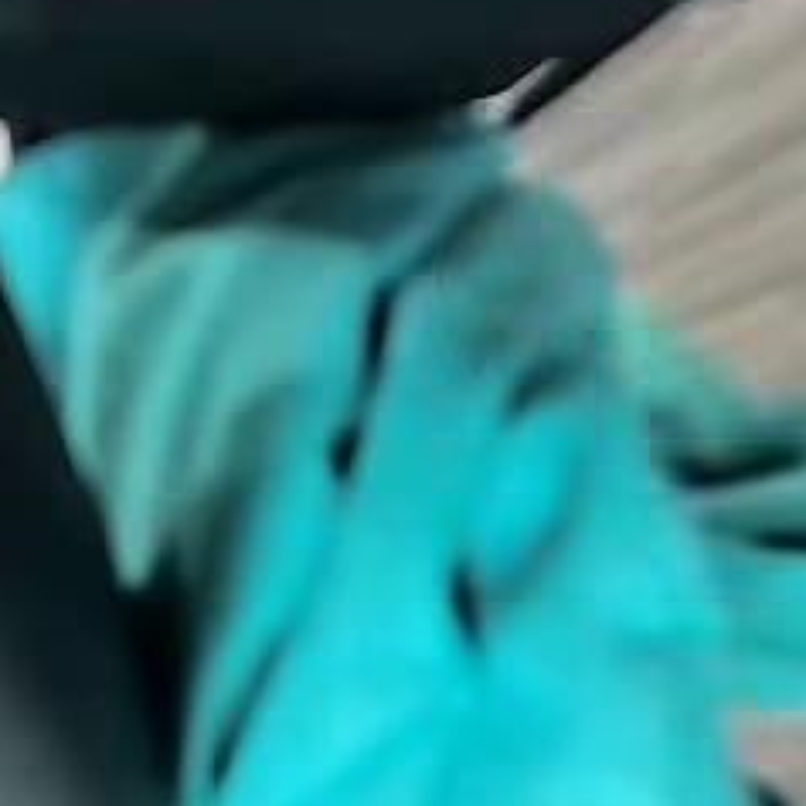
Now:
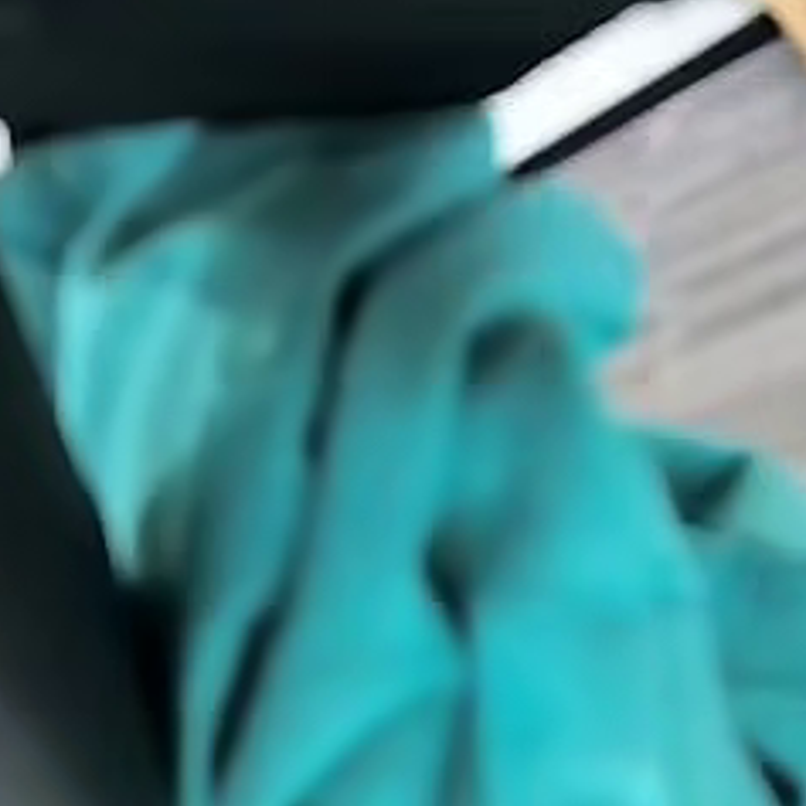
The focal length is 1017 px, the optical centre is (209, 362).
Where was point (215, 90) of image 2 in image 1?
on the gripper
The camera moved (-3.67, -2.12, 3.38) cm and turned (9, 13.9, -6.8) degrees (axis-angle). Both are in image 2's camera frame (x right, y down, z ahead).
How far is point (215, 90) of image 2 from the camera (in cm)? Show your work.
Same point in image 1: it moves with the camera, so can't triangulate
Depth ≈ 8.8 cm
